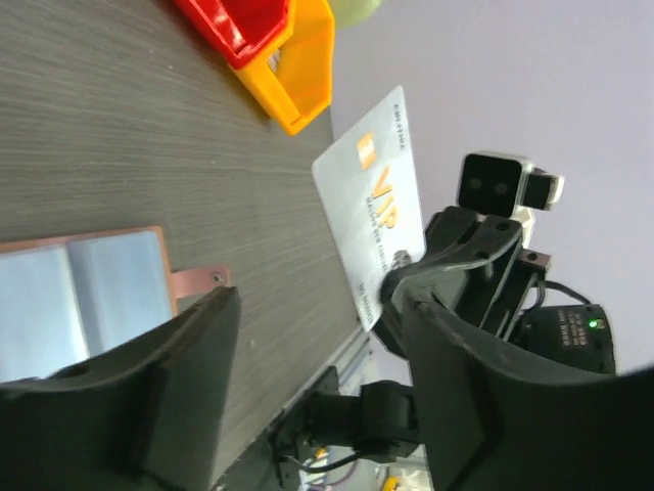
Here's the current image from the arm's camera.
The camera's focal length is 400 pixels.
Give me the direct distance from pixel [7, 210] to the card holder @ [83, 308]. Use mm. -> I'd say 69 mm.
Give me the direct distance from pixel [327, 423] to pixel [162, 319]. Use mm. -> I'd say 286 mm.
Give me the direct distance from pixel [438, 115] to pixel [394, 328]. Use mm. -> I'd say 599 mm.
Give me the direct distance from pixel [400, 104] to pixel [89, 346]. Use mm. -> I'd say 230 mm.
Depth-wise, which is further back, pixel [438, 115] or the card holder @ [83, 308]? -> It would be pixel [438, 115].
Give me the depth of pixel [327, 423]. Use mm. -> Depth: 499 mm.
